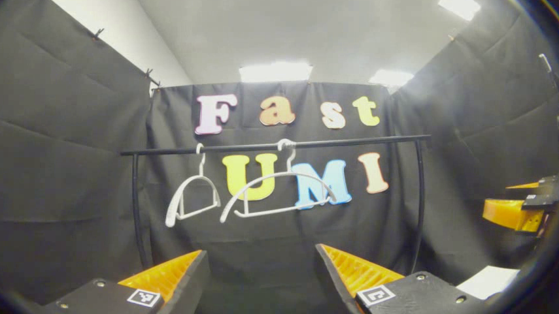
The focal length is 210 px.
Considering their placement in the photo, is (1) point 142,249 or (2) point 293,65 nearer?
(1) point 142,249

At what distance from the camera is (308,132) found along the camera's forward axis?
1.378 meters

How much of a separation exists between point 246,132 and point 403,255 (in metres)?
1.540

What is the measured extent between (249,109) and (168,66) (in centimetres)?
154.2

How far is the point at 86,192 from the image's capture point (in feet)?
2.017

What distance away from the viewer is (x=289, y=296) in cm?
95.3

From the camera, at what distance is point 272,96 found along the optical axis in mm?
1427

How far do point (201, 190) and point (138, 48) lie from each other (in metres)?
1.538

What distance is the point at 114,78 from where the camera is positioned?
2.777 ft

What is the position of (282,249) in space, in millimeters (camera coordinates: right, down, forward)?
(32, 583, 1064)

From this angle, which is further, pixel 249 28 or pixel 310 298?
pixel 249 28

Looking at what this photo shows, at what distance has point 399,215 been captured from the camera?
121.6 centimetres

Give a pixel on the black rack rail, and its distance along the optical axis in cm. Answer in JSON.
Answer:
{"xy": [261, 146], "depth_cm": 53.4}

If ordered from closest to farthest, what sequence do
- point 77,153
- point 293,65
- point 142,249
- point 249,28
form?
point 142,249 < point 77,153 < point 249,28 < point 293,65

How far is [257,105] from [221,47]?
161.5 cm

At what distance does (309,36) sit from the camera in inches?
86.25

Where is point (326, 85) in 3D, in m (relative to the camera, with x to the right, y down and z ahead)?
(0.383, -0.630, 1.525)

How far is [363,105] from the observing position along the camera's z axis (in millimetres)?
1502

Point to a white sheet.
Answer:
[486, 281]
